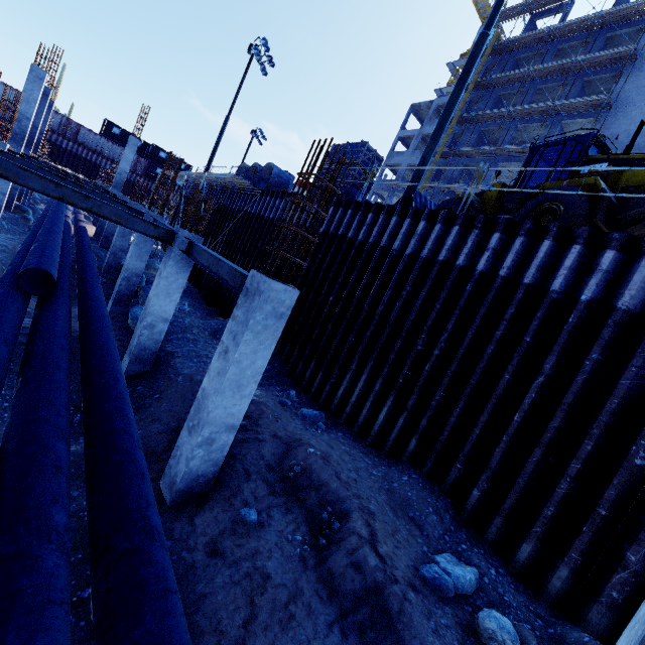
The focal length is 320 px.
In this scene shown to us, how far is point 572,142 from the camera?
980 centimetres

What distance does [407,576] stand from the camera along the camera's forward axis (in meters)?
4.44

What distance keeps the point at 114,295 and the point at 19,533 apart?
11.5 metres

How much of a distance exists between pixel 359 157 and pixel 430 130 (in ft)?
116

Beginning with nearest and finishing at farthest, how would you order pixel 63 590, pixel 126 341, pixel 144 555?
pixel 63 590 → pixel 144 555 → pixel 126 341

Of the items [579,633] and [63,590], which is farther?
[579,633]

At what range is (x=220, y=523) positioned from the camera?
493 centimetres

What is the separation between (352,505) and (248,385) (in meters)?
2.69

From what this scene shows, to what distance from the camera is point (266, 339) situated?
5039mm

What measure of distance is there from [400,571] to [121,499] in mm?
3740

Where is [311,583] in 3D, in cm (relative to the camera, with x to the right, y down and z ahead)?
(-14, 346, 428)

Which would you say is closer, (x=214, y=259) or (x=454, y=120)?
(x=214, y=259)

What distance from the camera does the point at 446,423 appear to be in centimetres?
675

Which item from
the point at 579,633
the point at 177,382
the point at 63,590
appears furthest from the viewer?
the point at 177,382

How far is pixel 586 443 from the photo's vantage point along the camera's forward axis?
5.14 metres

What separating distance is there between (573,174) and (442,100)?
1568 inches

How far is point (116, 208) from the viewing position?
764 centimetres

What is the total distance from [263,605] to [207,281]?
1605cm

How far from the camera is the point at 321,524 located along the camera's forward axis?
17.2ft

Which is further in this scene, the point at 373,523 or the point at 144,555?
the point at 373,523

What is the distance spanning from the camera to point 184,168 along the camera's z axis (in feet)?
167

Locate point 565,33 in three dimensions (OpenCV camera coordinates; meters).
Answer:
(23.30, -27.64, 30.88)

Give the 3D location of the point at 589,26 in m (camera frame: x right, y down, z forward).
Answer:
(24.32, -26.99, 29.42)
